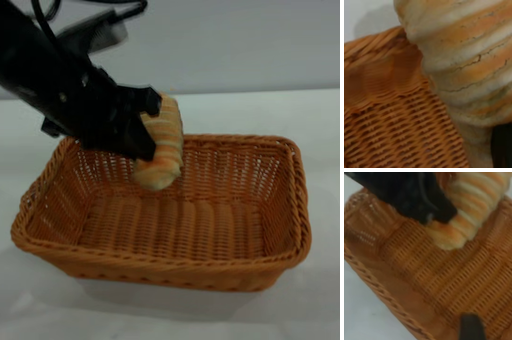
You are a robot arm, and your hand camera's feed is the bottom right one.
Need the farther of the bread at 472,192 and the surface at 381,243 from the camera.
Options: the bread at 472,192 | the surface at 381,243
the surface at 381,243

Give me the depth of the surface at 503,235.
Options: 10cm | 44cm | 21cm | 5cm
44cm

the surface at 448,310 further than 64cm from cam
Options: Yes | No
No

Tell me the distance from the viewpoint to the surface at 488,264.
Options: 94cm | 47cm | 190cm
47cm

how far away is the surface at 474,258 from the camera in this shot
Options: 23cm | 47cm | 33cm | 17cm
47cm

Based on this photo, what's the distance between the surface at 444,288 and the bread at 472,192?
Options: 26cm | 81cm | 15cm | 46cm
15cm

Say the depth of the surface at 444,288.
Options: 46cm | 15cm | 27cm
46cm

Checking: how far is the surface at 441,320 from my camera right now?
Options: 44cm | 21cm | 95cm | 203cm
44cm

